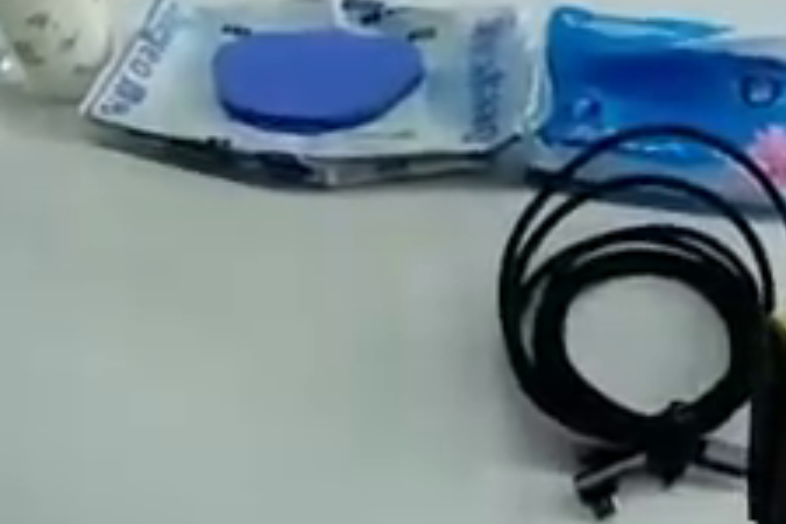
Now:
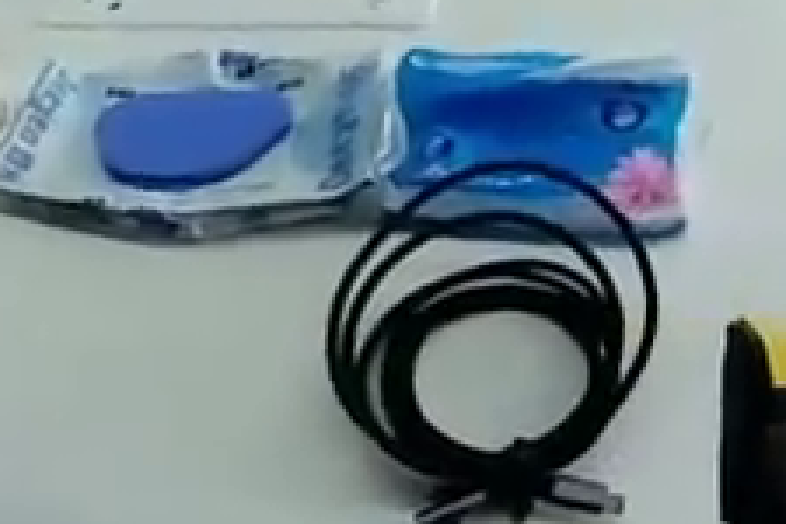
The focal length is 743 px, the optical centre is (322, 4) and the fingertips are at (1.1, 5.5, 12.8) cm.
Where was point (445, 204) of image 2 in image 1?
[601, 166]
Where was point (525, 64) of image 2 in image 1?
[673, 32]
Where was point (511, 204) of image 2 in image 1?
[665, 170]
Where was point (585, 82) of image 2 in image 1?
[731, 54]
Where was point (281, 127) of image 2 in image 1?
[413, 77]
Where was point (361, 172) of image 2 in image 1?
[509, 128]
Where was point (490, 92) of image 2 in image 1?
[641, 57]
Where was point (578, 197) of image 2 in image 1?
[732, 167]
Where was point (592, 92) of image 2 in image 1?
[734, 65]
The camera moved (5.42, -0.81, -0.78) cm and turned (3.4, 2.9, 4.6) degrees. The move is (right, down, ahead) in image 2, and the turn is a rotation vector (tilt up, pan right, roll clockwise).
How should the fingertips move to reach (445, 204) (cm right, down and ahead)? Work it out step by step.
In image 1: (601, 166)
Lens distortion: too large to triangulate
Depth by eye ≈ 30.9 cm
Right of the camera ≈ 5.3 cm
Down from the camera ≈ 8.6 cm
Offset = (right, down, depth) − fingertips = (5.3, 8.6, 30.9) − (1.1, 5.5, 12.8) = (4.2, 3.1, 18.1) cm
Would closing now pinch that exact spot? no
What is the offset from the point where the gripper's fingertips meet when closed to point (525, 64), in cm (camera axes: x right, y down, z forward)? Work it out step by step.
In image 1: (673, 32)
Lens distortion: too large to triangulate
Depth by eye ≈ 32.8 cm
Right of the camera ≈ 9.2 cm
Down from the camera ≈ 2.7 cm
Offset = (right, down, depth) − fingertips = (9.2, 2.7, 32.8) − (1.1, 5.5, 12.8) = (8.1, -2.8, 20.0) cm
Would closing now pinch that exact spot? no
